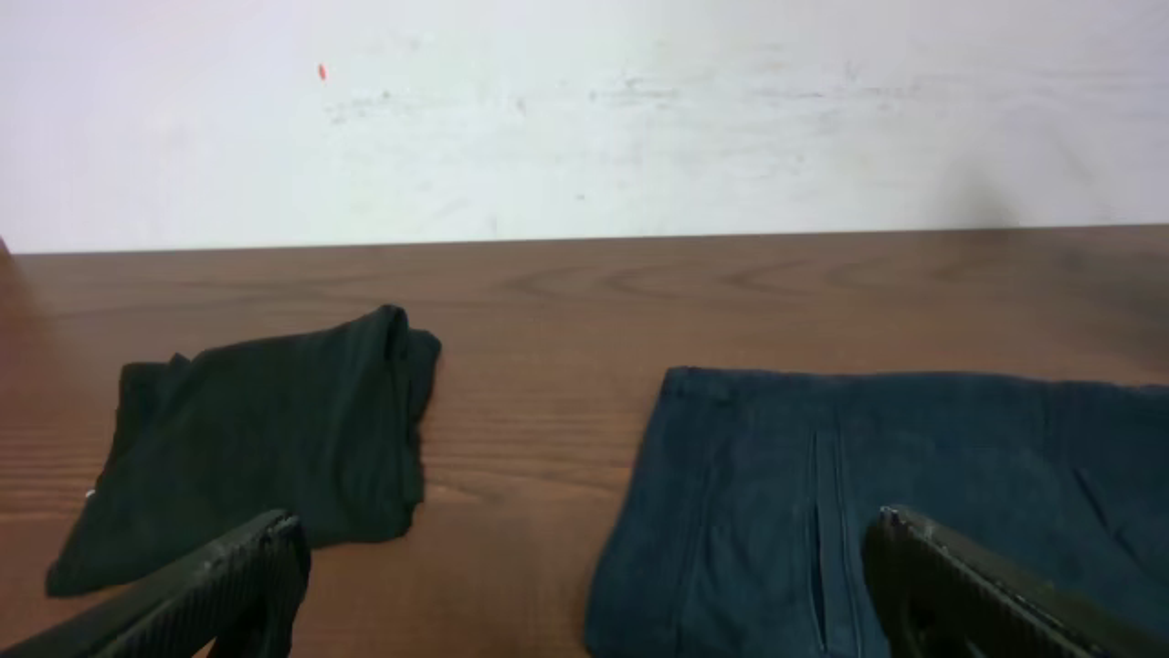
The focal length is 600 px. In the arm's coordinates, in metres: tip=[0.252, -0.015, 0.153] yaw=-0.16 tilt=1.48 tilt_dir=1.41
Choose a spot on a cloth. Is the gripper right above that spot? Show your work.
Cloth: at (1029, 459)
Going straight down, the gripper lands: below the image
Error right in the image ~ 0.250 m
Error up in the image ~ 0.183 m
Image right, in the arm's axes = (cos(yaw), sin(yaw)) = (cos(-0.16), sin(-0.16)) = (0.987, -0.159)
Image up, in the arm's axes = (-sin(yaw), cos(yaw)) = (0.159, 0.987)
Move = error right * image right + error up * image up = 0.250 * (0.987, -0.159) + 0.183 * (0.159, 0.987) = (0.276, 0.141) m
Goal = tip + move = (0.252, -0.015) + (0.276, 0.141) = (0.528, 0.126) m
Distance to move = sqrt(0.276**2 + 0.141**2) = 0.310 m
Lined up (within 0.02 m)? 0.310 >= 0.02, so no
